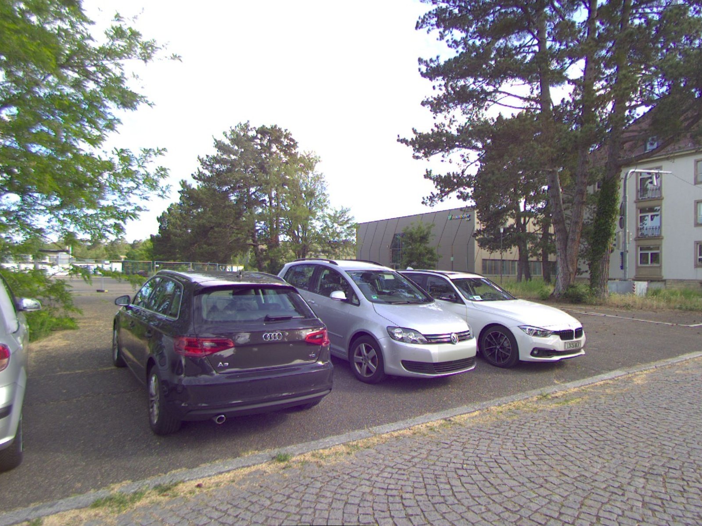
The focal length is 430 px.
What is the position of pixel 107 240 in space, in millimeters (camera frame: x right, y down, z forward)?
(-5952, -520, 10283)

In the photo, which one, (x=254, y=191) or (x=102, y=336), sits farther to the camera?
(x=254, y=191)

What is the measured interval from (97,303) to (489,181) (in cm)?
1389

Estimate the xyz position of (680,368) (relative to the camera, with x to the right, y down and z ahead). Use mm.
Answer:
(5229, 1623, 7132)

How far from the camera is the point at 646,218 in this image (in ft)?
139

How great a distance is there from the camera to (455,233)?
61.4 m

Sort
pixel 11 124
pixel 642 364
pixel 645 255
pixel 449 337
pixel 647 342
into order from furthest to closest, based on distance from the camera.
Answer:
1. pixel 645 255
2. pixel 647 342
3. pixel 642 364
4. pixel 11 124
5. pixel 449 337

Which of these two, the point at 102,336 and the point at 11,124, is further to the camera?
the point at 102,336

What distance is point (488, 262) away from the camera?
79.8 m

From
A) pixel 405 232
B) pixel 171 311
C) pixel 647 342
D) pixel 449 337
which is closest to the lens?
pixel 171 311

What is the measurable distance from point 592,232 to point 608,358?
13920mm

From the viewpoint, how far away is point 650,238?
138 ft

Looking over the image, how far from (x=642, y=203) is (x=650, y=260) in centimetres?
527

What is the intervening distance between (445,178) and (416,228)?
33493 mm

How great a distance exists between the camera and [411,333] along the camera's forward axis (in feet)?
18.7

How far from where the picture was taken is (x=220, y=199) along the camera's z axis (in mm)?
51616

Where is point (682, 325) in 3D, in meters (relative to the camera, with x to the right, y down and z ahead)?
(8.93, 1.62, 12.14)

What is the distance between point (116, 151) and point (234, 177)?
40.9 m

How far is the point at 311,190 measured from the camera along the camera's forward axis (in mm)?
45256

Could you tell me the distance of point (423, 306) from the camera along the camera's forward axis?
6132mm

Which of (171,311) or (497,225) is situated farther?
(497,225)

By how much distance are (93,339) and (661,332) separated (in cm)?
1249

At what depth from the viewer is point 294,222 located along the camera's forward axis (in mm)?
43881
